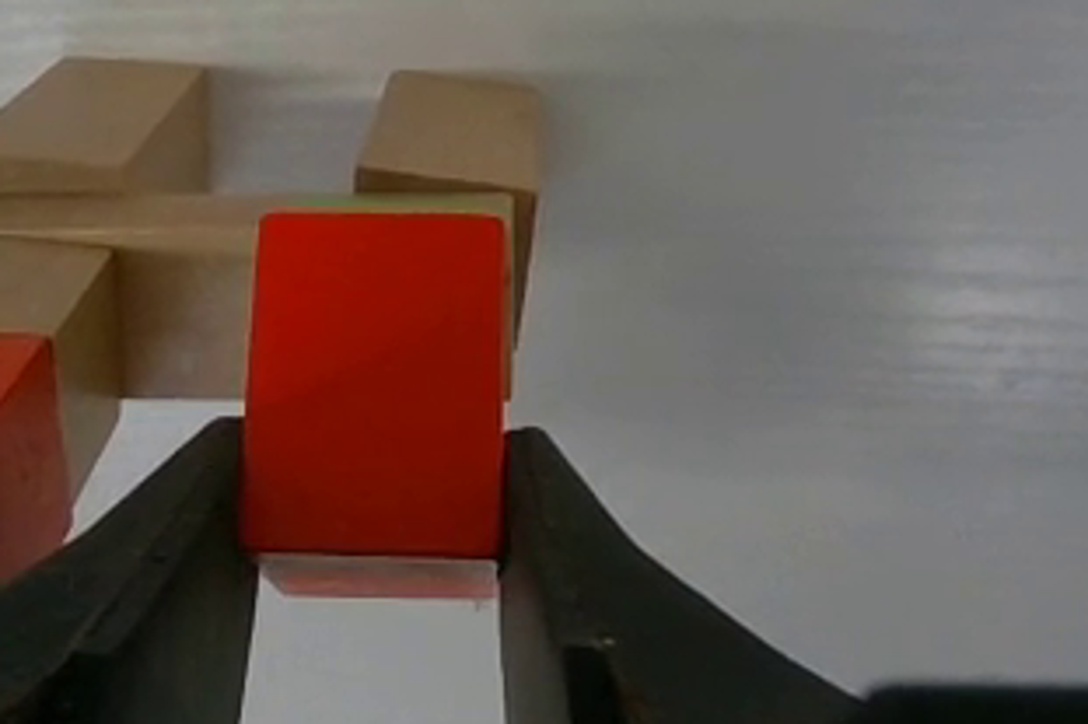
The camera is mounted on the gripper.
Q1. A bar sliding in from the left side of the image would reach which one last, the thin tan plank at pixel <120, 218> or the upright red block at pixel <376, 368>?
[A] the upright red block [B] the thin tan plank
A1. A

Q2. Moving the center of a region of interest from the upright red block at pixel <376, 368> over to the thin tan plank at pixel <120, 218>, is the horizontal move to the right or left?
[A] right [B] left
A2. B

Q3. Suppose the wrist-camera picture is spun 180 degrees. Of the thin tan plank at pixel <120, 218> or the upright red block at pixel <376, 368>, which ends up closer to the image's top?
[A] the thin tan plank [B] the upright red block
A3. B

